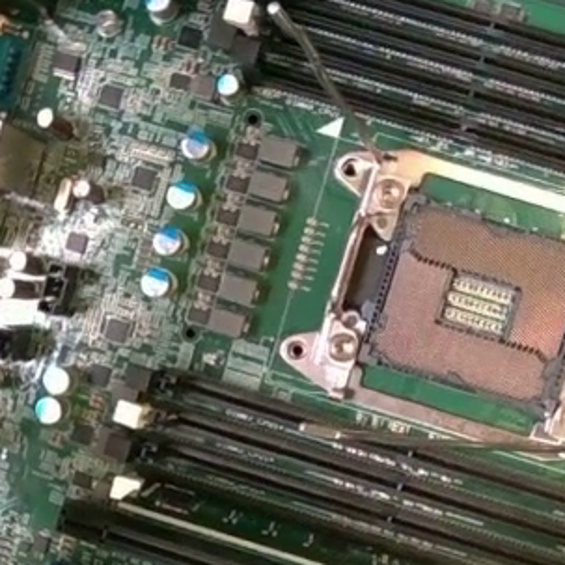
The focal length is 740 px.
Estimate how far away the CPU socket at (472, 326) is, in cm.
21.8
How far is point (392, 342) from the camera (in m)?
0.217
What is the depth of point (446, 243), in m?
0.215
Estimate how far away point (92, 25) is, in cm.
22.0
